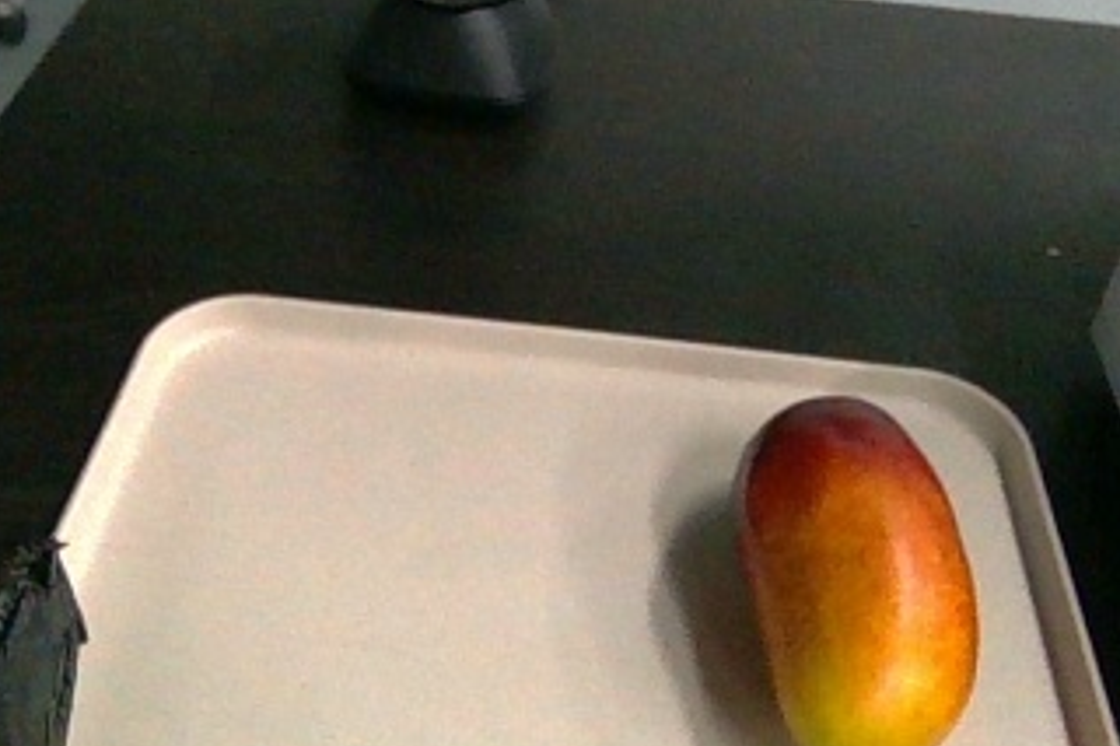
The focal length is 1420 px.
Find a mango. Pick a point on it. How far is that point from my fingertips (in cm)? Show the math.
Where the fingertips would meet: pixel (636, 587), depth ~ 10.0 cm
Mango: pixel (848, 537), depth ~ 37.9 cm
Forward = object depth - fingertip depth = 37.9 - 10.0 = 27.9 cm
Right of the fingertips ~ 8.1 cm
Down from the fingertips ~ 5.0 cm
Distance = sqrt(forward**2 + right**2 + down**2) = sqrt(27.9**2 + 8.1**2 + 5.0**2) = 29.5 cm
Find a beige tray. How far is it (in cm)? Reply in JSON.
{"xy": [421, 660], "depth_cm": 40.5}
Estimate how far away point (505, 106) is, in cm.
64.2
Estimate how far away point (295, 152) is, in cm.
61.4
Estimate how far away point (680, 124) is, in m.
0.654
